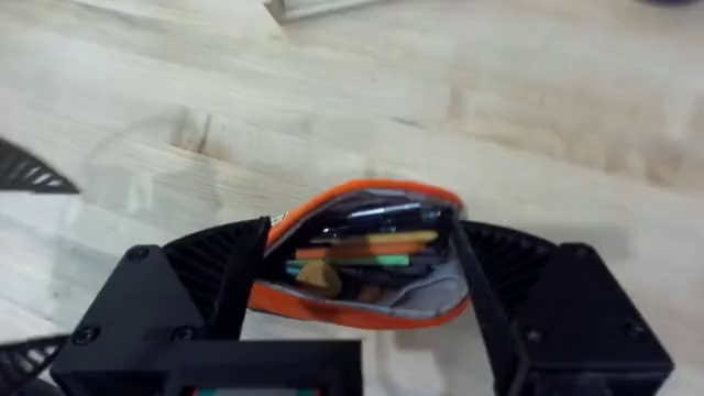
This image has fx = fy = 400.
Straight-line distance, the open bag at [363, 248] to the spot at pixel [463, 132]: 149 mm.
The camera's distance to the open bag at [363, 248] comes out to 359 mm.
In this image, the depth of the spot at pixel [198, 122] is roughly 449 mm.
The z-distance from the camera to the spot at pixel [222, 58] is 453 mm.
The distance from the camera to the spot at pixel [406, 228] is 361 mm.
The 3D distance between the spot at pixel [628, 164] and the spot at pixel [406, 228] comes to 206 mm.
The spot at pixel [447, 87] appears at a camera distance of 399 mm.
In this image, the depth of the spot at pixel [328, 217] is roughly 354 mm.
